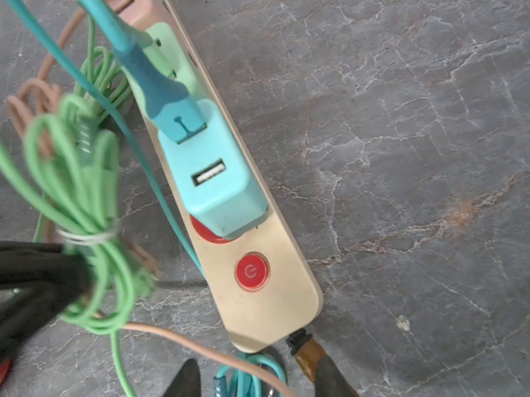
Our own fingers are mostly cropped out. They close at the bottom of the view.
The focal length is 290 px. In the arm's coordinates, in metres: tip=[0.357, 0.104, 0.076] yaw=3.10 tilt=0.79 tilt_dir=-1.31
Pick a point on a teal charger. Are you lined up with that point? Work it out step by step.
Teal charger: at (218, 186)
Going straight down, the gripper lands at: (288, 349)
Offset right in the picture ≈ -0.006 m
Offset up in the picture ≈ 0.054 m
Picture right, in the arm's axes = (cos(yaw), sin(yaw)) = (cos(3.10), sin(3.10)) = (-0.999, 0.042)
Picture up, in the arm's axes = (-sin(yaw), cos(yaw)) = (-0.042, -0.999)
Move = offset right × picture right + offset up × picture up = -0.006 × (-0.999, 0.042) + 0.054 × (-0.042, -0.999) = (0.004, -0.054) m
New position = tip + move = (0.357, 0.104) + (0.004, -0.054) = (0.361, 0.050) m
Length of the move = √(0.004² + (-0.054)²) = 0.054 m
Lined up (within 0.02 m)? 0.054 ≥ 0.02, so no
